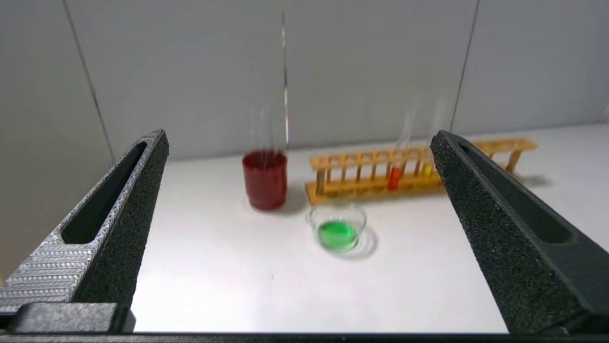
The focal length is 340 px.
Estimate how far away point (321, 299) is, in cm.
44.9
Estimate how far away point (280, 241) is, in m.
0.54
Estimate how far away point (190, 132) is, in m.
0.79
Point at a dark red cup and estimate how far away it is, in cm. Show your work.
Pixel: (265, 163)
Edge pixels: (264, 150), (264, 209)
Size in the image = 209 - 150 = 59 px
Actual size ≈ 10.7 cm
Distance from the camera = focal length × actual size / size in the image = 340 × 10.7 / 59 = 61.7 cm
